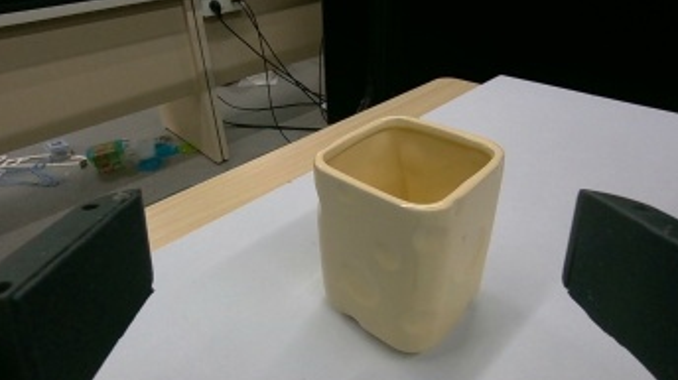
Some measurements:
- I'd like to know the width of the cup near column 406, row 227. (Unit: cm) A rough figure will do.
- 9 cm
